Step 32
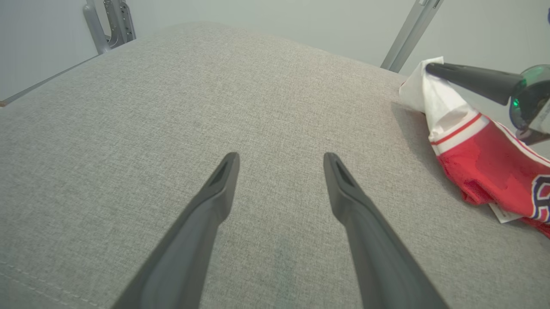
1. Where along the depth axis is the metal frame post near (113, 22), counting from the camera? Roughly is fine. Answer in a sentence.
It's 0.78 meters away.
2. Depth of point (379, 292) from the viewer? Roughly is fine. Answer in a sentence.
Its depth is about 0.06 meters.
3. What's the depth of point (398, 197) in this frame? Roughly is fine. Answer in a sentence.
I'd say 0.19 meters.
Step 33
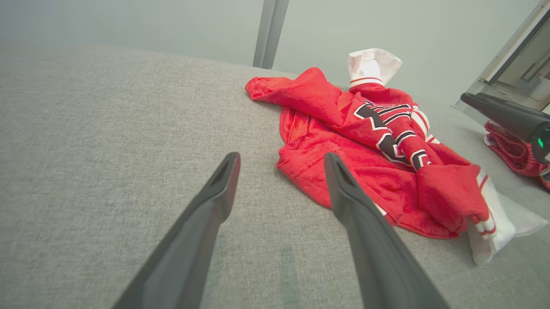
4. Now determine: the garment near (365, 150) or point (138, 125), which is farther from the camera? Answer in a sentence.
The garment near (365, 150) is deeper.
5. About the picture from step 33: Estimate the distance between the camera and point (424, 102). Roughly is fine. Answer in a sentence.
I'd estimate 0.49 meters.
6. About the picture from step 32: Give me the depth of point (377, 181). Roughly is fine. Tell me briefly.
Roughly 0.20 meters.
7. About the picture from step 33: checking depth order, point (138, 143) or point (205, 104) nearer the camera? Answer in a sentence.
Point (138, 143) is nearer the lens.
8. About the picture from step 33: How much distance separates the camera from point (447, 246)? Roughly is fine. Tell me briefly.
Close to 0.19 meters.
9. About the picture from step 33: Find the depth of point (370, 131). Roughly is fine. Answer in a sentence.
The camera is 0.23 meters from point (370, 131).
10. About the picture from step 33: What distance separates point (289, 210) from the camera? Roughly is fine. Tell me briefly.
Roughly 0.17 meters.
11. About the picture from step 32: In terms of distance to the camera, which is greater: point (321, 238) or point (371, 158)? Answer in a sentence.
Point (371, 158), it's more distant.
